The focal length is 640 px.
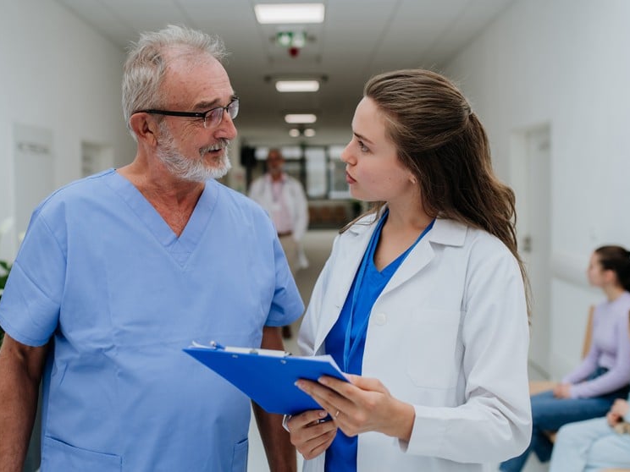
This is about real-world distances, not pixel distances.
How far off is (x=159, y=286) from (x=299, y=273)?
886 centimetres

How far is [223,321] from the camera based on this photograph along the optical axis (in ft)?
4.32

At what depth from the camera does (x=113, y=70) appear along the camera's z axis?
643cm

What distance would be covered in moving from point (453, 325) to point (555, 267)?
3665 millimetres

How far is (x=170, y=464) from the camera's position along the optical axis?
1.27 meters

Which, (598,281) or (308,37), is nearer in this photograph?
(598,281)

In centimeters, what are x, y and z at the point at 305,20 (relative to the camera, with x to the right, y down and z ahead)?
(-8, -189, 567)

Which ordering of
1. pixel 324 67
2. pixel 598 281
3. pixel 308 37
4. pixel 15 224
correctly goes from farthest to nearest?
1. pixel 324 67
2. pixel 308 37
3. pixel 15 224
4. pixel 598 281

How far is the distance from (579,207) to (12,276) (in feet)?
12.0

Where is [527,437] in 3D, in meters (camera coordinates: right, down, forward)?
(0.37, 0.35, 1.12)

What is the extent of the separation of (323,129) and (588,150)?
537 inches

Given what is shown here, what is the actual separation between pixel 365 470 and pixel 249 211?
63 cm

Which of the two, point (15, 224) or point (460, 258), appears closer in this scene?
point (460, 258)

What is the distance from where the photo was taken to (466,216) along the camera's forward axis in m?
1.28

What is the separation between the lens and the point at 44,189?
183 inches

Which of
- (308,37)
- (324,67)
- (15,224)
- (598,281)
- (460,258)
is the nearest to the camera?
(460,258)

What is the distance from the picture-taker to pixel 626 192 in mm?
3487

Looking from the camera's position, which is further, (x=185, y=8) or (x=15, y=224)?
(x=185, y=8)

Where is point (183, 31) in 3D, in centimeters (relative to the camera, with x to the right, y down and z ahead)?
(-28, -43, 137)

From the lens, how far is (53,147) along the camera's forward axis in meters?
4.84

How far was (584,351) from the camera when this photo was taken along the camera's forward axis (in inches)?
137

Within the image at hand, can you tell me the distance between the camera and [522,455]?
2783mm

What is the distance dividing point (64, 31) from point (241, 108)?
7.36 metres
